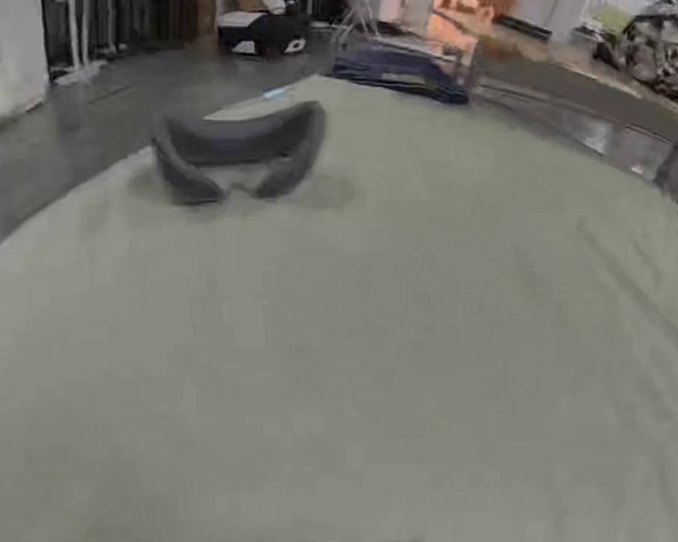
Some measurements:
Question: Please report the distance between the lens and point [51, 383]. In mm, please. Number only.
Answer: 251

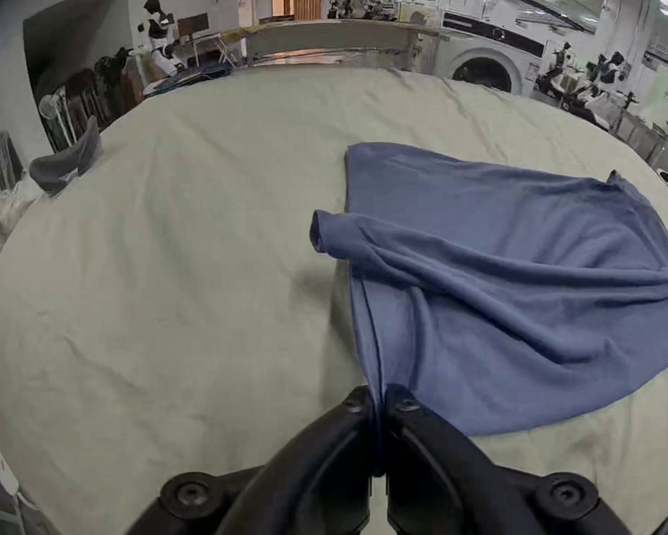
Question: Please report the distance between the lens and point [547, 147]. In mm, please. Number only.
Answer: 356

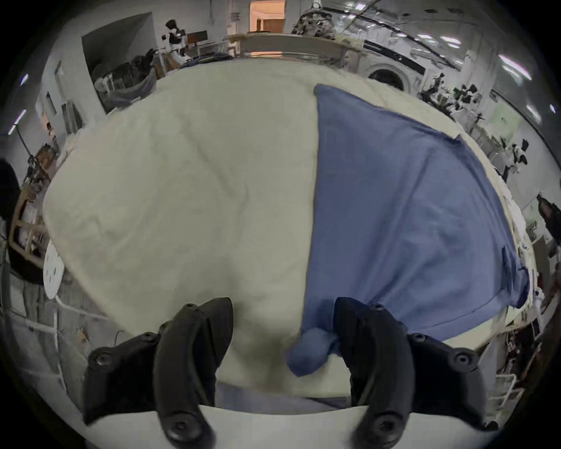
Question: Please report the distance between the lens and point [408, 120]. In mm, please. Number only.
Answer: 275

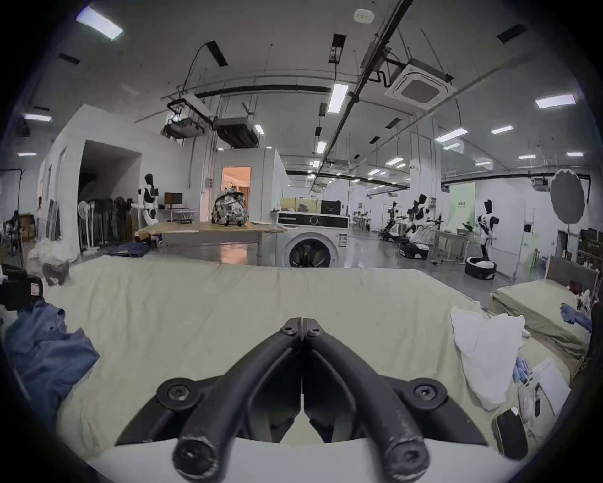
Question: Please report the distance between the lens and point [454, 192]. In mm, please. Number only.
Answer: 3760

